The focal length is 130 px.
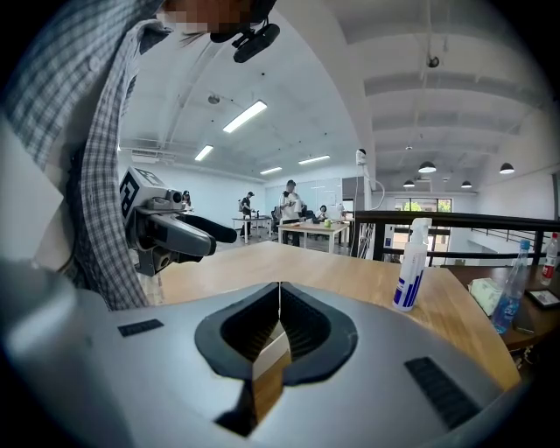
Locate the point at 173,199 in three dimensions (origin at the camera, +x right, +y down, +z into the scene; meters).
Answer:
(-0.175, -0.039, 0.182)

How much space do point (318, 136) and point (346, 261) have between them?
15.125ft

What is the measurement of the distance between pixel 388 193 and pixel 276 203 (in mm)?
5059

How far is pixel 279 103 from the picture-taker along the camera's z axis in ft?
8.257

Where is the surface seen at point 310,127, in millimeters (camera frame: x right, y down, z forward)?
(924, -2910, 3461)

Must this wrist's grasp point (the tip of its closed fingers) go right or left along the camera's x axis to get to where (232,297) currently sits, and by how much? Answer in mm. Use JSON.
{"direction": "left", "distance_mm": 25}

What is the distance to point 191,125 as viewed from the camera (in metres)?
2.856

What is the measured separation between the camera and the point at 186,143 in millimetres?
3709

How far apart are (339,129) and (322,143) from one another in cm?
92.5

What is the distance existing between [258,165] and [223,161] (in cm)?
165.1

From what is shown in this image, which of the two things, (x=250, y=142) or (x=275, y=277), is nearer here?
(x=275, y=277)

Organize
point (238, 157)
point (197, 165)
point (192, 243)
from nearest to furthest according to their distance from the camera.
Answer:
1. point (192, 243)
2. point (197, 165)
3. point (238, 157)

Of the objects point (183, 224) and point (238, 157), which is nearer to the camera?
point (183, 224)

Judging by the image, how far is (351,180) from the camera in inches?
172.62

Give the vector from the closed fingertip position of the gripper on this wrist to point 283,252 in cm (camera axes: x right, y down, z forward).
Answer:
(2.7, 13.7, 72.0)

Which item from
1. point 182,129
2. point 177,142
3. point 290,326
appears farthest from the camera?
point 177,142

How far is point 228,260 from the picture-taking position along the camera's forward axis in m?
0.663

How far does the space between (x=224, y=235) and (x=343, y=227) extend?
2.155 meters

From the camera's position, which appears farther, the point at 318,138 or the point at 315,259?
the point at 318,138

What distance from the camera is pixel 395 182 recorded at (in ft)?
14.307

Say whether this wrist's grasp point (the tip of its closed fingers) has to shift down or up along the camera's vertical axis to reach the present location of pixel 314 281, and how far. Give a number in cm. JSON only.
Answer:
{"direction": "down", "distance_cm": 16.8}

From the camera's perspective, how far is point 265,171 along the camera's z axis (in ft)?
19.045

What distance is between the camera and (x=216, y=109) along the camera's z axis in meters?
2.492

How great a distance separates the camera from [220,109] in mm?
2525

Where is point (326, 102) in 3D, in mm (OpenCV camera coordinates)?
(1121, -2866, 2407)

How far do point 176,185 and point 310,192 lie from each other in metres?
5.170

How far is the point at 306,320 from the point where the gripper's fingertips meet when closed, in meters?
0.043
